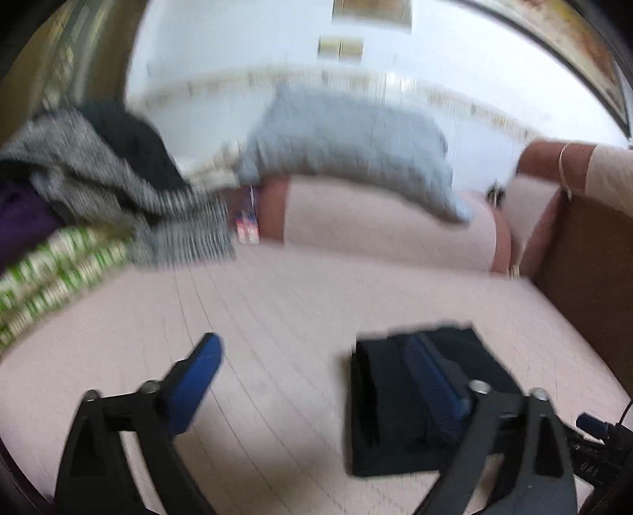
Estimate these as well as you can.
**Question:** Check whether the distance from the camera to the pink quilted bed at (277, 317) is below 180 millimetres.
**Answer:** No.

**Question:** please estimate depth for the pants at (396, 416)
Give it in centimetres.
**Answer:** Roughly 18.1 centimetres.

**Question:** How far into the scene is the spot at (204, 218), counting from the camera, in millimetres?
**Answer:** The spot at (204, 218) sits about 531 millimetres away.

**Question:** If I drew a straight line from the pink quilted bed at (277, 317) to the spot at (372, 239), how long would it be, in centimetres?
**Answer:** approx 36.8 centimetres

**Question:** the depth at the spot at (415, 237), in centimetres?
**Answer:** Roughly 60.6 centimetres from the viewpoint.

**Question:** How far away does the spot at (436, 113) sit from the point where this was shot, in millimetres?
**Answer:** I'd say 708 millimetres.

